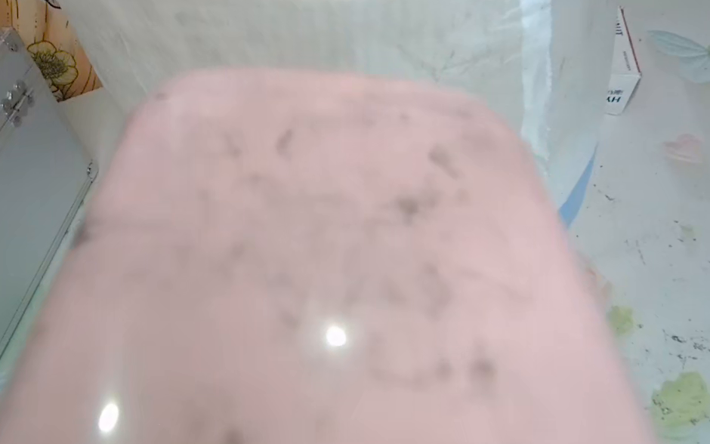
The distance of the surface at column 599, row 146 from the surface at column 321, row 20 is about 414mm.
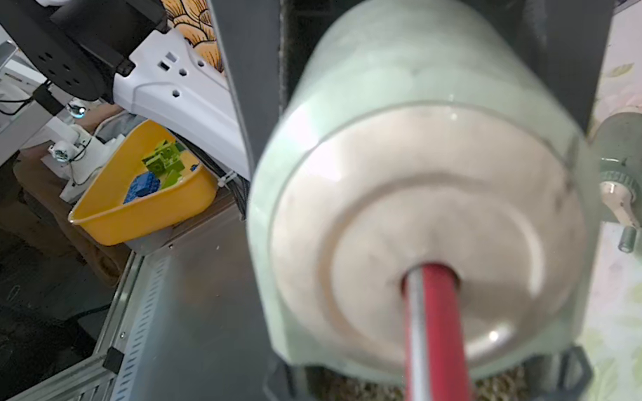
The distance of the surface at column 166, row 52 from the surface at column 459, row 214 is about 328mm.
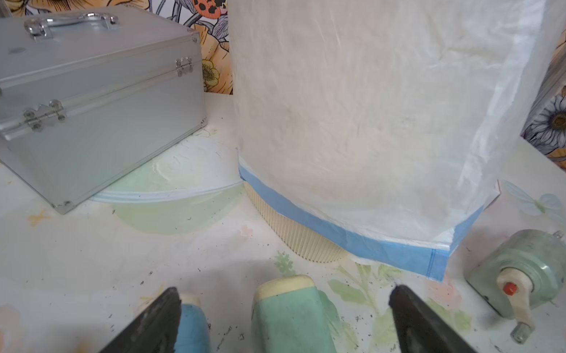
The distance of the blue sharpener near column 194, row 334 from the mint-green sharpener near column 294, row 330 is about 71mm.
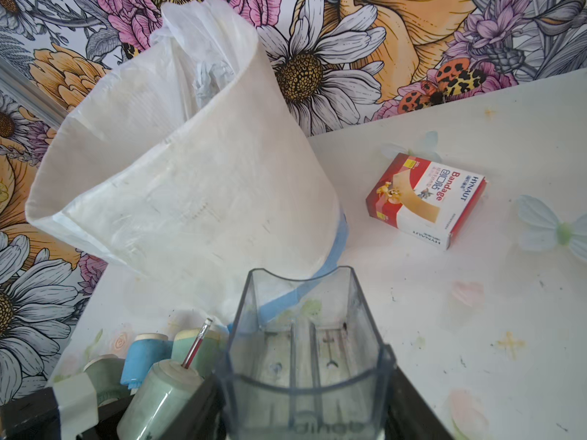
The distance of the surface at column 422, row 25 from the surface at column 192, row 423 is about 543mm.
